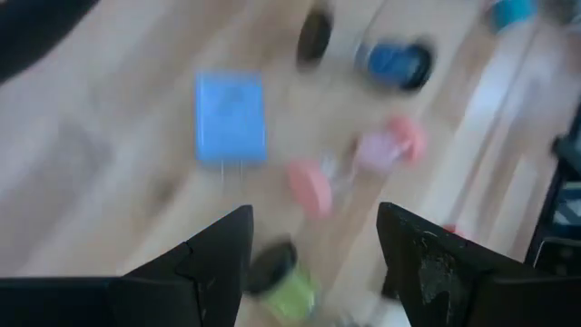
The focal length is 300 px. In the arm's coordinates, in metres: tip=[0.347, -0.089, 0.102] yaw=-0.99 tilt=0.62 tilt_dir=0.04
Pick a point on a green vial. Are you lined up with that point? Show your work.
Green vial: at (281, 285)
Where the gripper would land if lowered straight down: (254, 217)
Gap right in the picture ≈ 0.010 m
Gap up in the picture ≈ -0.040 m
Picture right, in the arm's axes = (cos(yaw), sin(yaw)) = (cos(-0.99), sin(-0.99)) = (0.549, -0.836)
Picture up, in the arm's axes = (-sin(yaw), cos(yaw)) = (0.836, 0.549)
Move = gap right × picture right + gap up × picture up = 0.010 × (0.549, -0.836) + (-0.040) × (0.836, 0.549) = (-0.028, -0.030) m
New position = tip + move = (0.347, -0.089) + (-0.028, -0.030) = (0.319, -0.119) m
Length of the move = √((-0.028)² + (-0.030)²) = 0.041 m
Lined up (within 0.02 m)? 0.041 ≥ 0.02, so no
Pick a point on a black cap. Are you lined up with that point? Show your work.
Black cap: at (273, 264)
Where the gripper would land if lowered straight down: (254, 217)
Gap right in the picture ≈ 0.006 m
Gap up in the picture ≈ -0.029 m
Picture right, in the arm's axes = (cos(yaw), sin(yaw)) = (cos(-0.99), sin(-0.99)) = (0.549, -0.836)
Picture up, in the arm's axes = (-sin(yaw), cos(yaw)) = (0.836, 0.549)
Move = gap right × picture right + gap up × picture up = 0.006 × (0.549, -0.836) + (-0.029) × (0.836, 0.549) = (-0.021, -0.021) m
New position = tip + move = (0.347, -0.089) + (-0.021, -0.021) = (0.326, -0.110) m
Length of the move = √((-0.021)² + (-0.021)²) = 0.030 m
Lined up (within 0.02 m)? 0.030 ≥ 0.02, so no
